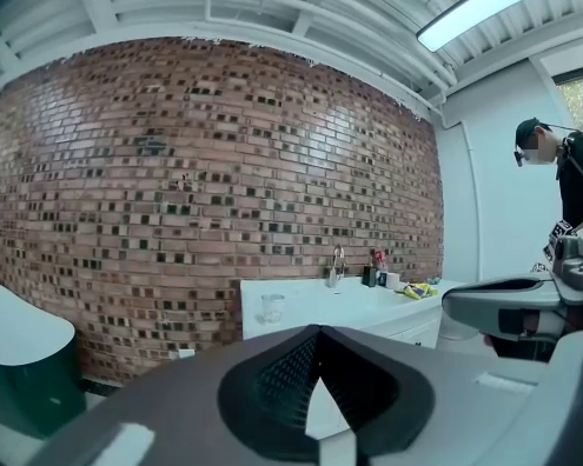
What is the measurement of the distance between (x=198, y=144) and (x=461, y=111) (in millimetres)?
2490

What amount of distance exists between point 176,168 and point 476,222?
232.2 cm

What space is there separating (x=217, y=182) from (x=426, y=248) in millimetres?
1732

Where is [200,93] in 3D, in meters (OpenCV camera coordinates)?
(-0.575, -0.842, 0.886)

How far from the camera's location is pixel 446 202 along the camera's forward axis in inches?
55.97

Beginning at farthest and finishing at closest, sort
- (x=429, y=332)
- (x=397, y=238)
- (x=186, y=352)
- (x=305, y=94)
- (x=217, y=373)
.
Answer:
(x=397, y=238), (x=305, y=94), (x=186, y=352), (x=429, y=332), (x=217, y=373)

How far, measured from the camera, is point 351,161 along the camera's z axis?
3.749 ft

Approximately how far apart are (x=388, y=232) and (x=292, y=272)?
78.1 centimetres

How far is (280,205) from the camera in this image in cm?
99.5

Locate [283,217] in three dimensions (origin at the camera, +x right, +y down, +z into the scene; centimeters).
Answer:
(-4.7, -8.9, 99.4)

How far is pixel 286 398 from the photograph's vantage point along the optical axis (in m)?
0.067

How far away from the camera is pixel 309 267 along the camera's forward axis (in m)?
1.023

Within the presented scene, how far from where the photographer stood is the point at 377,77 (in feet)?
4.324

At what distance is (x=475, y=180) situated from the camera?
3.662 feet

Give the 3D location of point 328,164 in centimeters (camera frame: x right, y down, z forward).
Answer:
(22.8, -44.9, 109.0)

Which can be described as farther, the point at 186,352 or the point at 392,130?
the point at 392,130

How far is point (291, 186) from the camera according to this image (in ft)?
3.334

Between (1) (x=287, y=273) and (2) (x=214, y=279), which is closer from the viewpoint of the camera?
(2) (x=214, y=279)

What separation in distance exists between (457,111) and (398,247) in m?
1.774

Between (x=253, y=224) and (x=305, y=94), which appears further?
(x=305, y=94)

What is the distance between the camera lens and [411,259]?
127.0 cm

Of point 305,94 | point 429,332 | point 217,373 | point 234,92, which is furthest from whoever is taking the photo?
point 305,94

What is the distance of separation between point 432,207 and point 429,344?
128.9 centimetres
